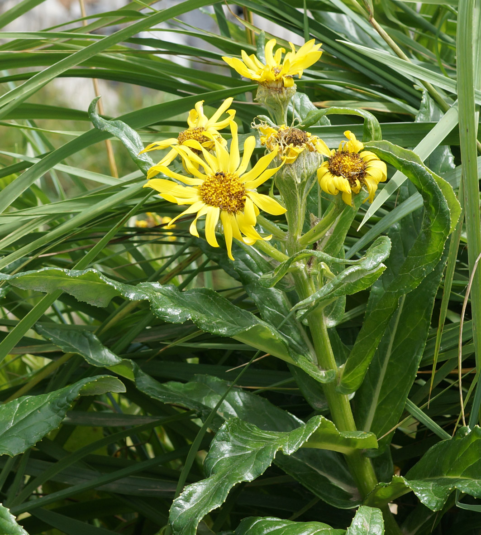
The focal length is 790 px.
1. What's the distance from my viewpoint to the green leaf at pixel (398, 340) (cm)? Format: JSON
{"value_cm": 31.6}
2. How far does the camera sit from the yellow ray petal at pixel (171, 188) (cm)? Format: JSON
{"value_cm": 27.1}
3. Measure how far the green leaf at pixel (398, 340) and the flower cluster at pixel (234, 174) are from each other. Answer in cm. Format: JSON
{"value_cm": 9.9}
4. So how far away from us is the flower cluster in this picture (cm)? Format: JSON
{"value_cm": 27.5}
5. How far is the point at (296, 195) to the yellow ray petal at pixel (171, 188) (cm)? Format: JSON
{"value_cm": 4.7}
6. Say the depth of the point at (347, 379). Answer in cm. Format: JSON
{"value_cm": 29.6}
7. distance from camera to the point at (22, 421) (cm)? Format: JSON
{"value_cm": 28.0}
